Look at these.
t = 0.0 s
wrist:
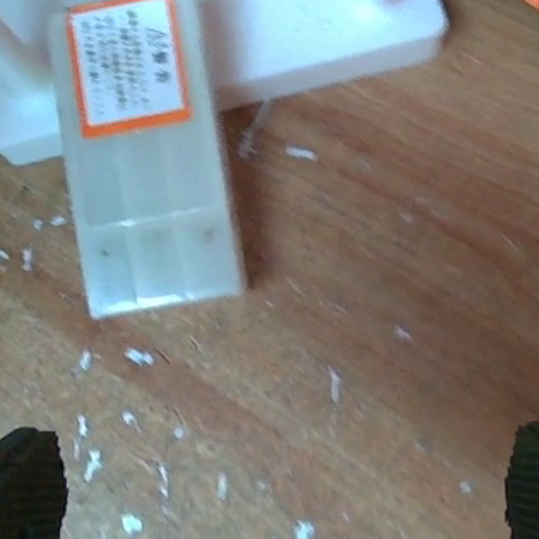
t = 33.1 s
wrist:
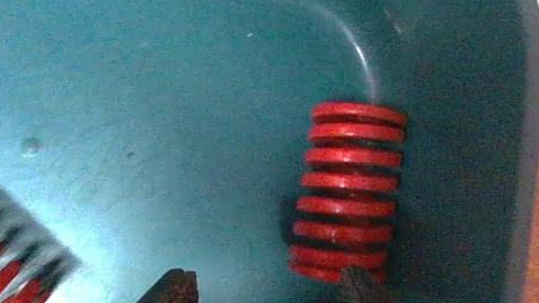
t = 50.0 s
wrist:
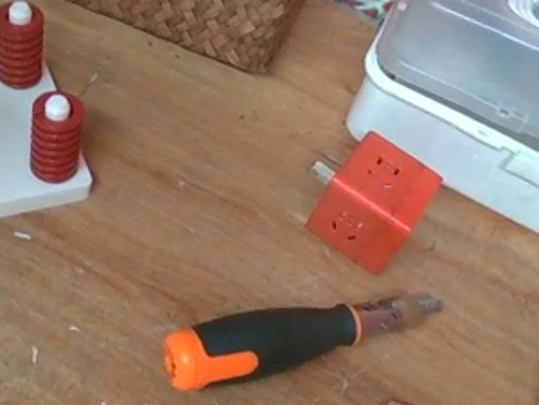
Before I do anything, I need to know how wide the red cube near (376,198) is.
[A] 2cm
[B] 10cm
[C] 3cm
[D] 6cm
[D]
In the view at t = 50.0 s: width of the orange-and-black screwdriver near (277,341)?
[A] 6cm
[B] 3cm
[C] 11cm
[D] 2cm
[B]
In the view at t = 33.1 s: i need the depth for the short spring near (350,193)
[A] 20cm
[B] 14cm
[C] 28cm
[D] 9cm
[B]
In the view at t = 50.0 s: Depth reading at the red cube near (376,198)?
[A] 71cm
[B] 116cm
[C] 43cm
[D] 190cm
[C]
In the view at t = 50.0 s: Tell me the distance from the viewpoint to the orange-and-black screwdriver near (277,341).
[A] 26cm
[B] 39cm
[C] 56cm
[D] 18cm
[B]
